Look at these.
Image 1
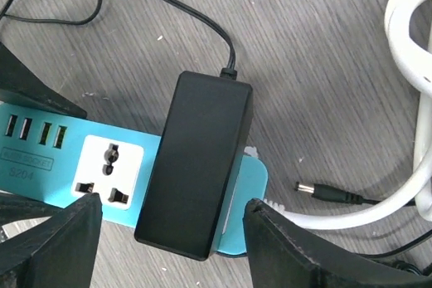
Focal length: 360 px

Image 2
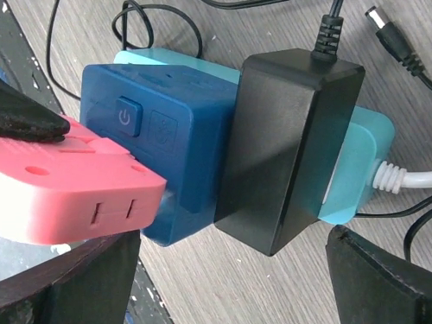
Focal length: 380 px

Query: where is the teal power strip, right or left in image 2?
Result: Right.
